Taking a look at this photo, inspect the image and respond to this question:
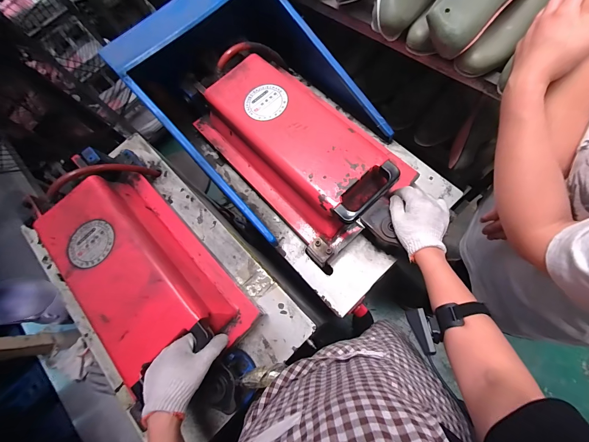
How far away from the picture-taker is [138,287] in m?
0.510

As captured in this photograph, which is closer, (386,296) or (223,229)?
(223,229)

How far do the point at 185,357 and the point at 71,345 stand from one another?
558 millimetres

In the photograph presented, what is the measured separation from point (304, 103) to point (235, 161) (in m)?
0.220

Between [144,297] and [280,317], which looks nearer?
[144,297]

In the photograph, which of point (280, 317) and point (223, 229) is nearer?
point (280, 317)

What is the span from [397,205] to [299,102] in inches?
11.83

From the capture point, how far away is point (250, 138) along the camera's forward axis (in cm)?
60.1

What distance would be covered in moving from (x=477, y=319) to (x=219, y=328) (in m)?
0.447

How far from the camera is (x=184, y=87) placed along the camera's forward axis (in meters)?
0.683

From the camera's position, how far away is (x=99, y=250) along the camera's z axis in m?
0.553

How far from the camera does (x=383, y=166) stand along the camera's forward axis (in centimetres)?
52.6

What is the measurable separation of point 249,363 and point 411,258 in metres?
0.379

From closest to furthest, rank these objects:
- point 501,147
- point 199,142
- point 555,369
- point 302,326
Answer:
point 501,147 < point 302,326 < point 199,142 < point 555,369

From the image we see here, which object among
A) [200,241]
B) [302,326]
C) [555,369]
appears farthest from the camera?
[555,369]

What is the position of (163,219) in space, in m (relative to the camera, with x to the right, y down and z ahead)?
(-0.306, -0.003, 0.661)

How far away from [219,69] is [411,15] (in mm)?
431

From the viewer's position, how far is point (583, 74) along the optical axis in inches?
14.33

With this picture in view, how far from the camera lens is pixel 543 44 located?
1.166 feet

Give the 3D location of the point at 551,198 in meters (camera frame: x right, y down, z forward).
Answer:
(0.330, -0.029, 0.342)

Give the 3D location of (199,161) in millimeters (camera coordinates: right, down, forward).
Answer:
(-205, -129, 608)

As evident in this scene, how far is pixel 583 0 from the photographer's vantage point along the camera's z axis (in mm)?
346

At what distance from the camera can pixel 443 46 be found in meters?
0.449
